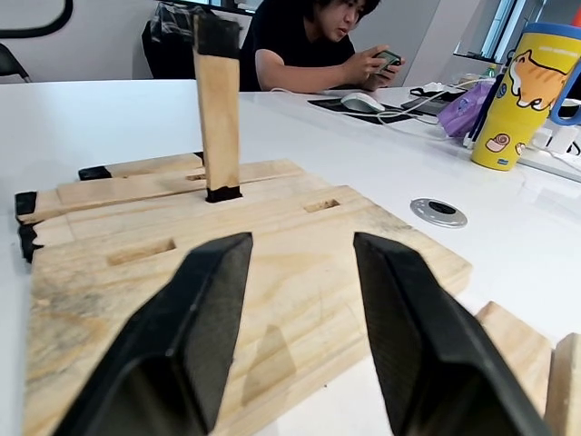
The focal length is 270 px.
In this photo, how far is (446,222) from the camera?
0.934ft

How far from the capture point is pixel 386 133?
58.6cm

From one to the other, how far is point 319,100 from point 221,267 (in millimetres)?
833

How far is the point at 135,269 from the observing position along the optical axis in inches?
5.91

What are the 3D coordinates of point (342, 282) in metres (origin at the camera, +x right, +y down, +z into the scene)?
(0.028, 0.031, 0.163)

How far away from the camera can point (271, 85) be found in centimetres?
84.9

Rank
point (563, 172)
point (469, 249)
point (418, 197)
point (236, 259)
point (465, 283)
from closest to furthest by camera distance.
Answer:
point (236, 259) < point (465, 283) < point (469, 249) < point (418, 197) < point (563, 172)

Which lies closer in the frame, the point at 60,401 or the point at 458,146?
the point at 60,401

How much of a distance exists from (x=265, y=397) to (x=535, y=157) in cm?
64.0

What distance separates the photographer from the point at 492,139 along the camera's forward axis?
1.512 ft

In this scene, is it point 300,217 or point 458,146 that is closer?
point 300,217

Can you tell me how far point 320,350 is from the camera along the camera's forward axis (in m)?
0.127

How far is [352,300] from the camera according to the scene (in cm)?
15.3

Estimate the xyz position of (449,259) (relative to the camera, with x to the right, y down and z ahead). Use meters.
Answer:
(0.109, 0.020, 0.194)

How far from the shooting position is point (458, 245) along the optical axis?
258 millimetres

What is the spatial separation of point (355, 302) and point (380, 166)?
306 mm

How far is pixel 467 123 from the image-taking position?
1.907ft

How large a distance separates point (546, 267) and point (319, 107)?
2.051ft

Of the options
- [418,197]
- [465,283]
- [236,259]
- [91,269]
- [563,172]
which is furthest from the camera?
[563,172]

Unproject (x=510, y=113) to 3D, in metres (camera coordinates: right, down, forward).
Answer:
(0.337, -0.185, 0.429)

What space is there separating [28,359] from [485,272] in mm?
290

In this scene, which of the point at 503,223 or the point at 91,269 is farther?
the point at 503,223

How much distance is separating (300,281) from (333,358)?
47mm
